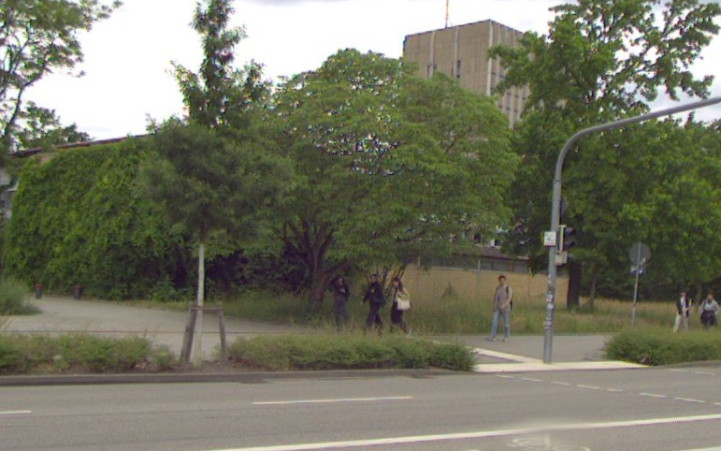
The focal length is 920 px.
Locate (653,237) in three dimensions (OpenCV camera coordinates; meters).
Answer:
(11.15, 0.46, 36.00)

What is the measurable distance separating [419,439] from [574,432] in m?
2.15

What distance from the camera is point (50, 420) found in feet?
33.2

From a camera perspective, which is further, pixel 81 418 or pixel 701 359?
pixel 701 359

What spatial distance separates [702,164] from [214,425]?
31430mm

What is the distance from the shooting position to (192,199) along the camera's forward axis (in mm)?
15590

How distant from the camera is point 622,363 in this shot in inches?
895

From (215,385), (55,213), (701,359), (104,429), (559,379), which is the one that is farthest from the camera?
(55,213)

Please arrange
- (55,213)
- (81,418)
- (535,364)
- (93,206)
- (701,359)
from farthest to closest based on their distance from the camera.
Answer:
(55,213), (93,206), (701,359), (535,364), (81,418)

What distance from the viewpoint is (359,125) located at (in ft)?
77.9

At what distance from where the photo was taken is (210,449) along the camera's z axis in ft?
28.3

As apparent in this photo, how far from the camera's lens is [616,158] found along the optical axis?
120 ft

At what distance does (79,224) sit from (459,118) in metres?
15.7

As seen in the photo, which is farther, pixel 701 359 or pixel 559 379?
pixel 701 359

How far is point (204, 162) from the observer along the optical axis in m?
15.8

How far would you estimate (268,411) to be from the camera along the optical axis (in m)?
11.6

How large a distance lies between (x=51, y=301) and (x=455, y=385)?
18.5 m

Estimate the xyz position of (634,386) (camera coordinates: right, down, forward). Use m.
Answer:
(5.01, 2.86, 17.10)

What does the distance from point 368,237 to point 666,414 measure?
15.4 meters

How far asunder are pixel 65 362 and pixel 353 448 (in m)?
7.91

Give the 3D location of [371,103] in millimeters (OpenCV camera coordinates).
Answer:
(265, -3088, 24797)

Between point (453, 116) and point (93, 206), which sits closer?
point (453, 116)

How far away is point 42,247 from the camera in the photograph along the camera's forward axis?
36975mm
